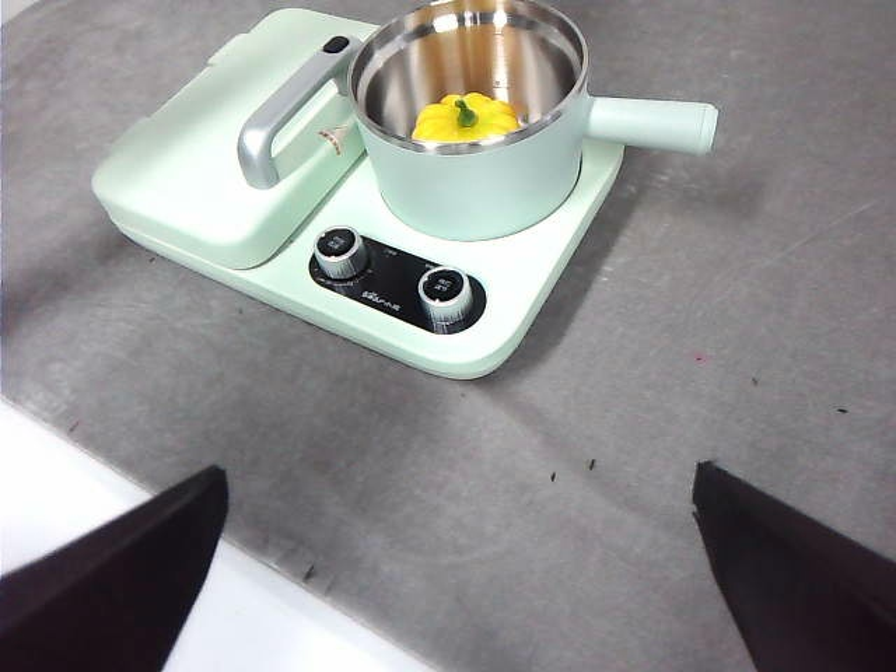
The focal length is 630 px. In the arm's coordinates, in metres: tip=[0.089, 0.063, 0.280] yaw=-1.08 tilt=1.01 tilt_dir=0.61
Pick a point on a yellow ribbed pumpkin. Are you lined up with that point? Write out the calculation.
Yellow ribbed pumpkin: at (465, 116)
Going straight down, the gripper lands: below the image
Offset right in the image ≈ -0.023 m
Offset up in the image ≈ 0.328 m
Image right, in the arm's axes = (cos(yaw), sin(yaw)) = (cos(-1.08), sin(-1.08)) = (0.471, -0.882)
Image up, in the arm's axes = (-sin(yaw), cos(yaw)) = (0.882, 0.471)
Move = offset right * image right + offset up * image up = -0.023 * (0.471, -0.882) + 0.328 * (0.882, 0.471) = (0.278, 0.175) m
Goal = tip + move = (0.089, 0.063) + (0.278, 0.175) = (0.367, 0.238) m
Length of the move = sqrt(0.278^2 + 0.175^2) = 0.328 m
Lined up (within 0.02 m)? 0.328 >= 0.02, so no
